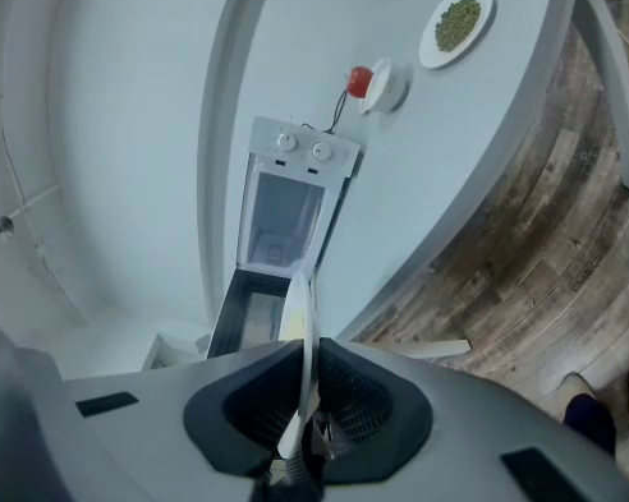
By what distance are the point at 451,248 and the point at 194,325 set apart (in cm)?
260.8

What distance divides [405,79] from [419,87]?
36mm

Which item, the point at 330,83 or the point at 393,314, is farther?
the point at 393,314

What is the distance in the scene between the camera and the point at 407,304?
3.794 feet

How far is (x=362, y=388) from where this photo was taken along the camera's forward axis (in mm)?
70

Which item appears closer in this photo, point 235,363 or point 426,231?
point 235,363

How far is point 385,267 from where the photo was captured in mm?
260

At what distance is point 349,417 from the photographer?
0.075 m

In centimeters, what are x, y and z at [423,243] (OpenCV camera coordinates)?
(12.2, -0.8, 20.0)

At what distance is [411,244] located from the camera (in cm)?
21.6

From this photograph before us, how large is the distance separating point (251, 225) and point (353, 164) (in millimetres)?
305

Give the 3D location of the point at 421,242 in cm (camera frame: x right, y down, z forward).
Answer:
(11.8, -0.9, 19.9)

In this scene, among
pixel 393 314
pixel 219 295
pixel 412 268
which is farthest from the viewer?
pixel 219 295

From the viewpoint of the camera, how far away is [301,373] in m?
0.099

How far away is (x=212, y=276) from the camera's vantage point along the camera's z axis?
5.646 feet

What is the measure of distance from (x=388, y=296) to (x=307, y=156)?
12.86 inches

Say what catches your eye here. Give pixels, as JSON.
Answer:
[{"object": "plate", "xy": [298, 308]}]

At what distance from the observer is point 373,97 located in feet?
0.901
